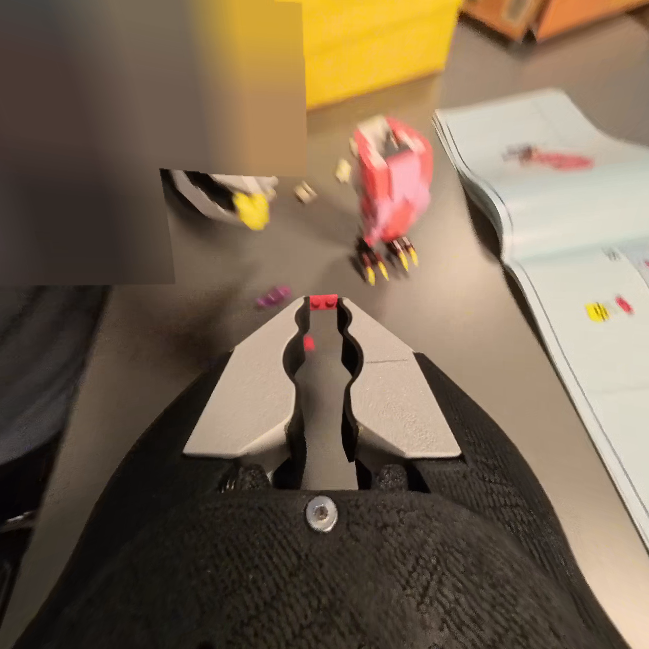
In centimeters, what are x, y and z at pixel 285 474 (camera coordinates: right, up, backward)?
(-2.3, -9.1, -16.5)

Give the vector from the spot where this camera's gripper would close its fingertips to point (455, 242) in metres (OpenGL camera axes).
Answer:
(0.105, 0.052, -0.065)

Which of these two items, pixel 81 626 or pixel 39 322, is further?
pixel 39 322

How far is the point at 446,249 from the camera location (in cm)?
21.6

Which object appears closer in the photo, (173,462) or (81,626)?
(81,626)

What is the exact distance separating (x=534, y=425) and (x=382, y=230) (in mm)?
147

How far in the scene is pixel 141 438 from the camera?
0.067 m

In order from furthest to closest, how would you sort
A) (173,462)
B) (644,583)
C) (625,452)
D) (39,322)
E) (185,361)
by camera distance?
(39,322)
(185,361)
(625,452)
(644,583)
(173,462)

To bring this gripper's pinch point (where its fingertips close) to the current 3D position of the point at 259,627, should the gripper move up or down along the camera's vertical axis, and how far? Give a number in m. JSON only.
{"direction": "down", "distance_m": 0.056}

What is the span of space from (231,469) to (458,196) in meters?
0.266

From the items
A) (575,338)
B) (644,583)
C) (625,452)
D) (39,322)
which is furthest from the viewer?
(39,322)

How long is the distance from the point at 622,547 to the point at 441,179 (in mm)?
268

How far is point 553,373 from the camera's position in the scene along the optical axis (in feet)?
0.549

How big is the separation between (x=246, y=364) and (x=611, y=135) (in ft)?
1.199

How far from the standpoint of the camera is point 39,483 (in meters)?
0.289

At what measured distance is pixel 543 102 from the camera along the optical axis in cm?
27.1

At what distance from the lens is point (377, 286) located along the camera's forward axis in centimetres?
21.1

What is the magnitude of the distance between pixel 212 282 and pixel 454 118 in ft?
0.963

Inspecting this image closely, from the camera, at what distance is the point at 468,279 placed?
0.202 metres

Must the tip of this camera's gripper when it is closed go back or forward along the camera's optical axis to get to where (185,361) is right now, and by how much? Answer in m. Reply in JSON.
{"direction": "forward", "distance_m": 0.054}

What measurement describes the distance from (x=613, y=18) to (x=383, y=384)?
54.1 centimetres

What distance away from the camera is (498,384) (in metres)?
0.169

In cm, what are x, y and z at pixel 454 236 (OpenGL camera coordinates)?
(10.5, 7.1, -22.0)

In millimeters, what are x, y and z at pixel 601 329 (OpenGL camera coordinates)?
(174, -3, -170)

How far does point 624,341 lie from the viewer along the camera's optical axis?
166 millimetres

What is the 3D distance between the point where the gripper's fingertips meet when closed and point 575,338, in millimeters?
161

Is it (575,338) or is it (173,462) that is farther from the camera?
(575,338)
